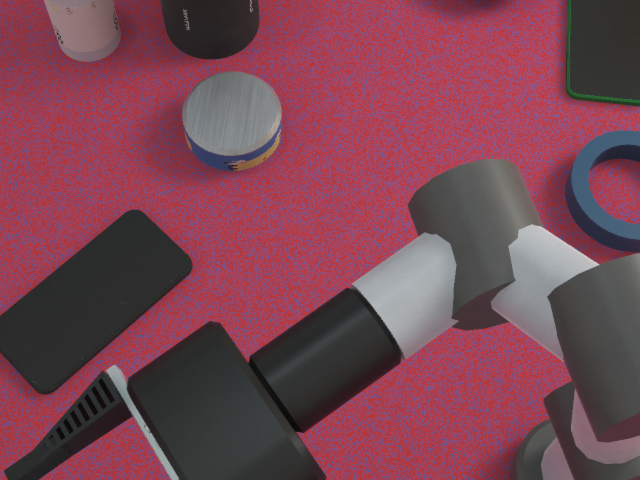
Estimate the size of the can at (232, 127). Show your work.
True size ≈ 8.8 cm
Edges: (232, 71), (232, 170)
Apparent size = 170 − 71 = 99 px
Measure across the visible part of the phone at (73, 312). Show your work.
True size ≈ 16.1 cm
Edges: (13, 365), (165, 233)
Apparent size = √((165 − 13)² + (365 − 233)²) = 201 px
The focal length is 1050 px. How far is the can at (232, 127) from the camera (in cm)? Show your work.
Depth = focal length × true size ÷ apparent size = 1050 × 8.8 ÷ 99 = 93.3 cm
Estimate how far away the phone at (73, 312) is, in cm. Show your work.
Depth = focal length × true size ÷ apparent size = 1050 × 16.1 ÷ 201 = 84.1 cm
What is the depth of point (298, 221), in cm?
88.9
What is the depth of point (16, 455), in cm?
79.9
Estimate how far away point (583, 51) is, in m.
0.959
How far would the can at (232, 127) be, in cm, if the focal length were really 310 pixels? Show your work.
Depth = focal length × true size ÷ apparent size = 310 × 8.8 ÷ 99 = 27.6 cm
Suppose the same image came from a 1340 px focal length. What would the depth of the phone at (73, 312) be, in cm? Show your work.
Depth = focal length × true size ÷ apparent size = 1340 × 16.1 ÷ 201 = 107.3 cm
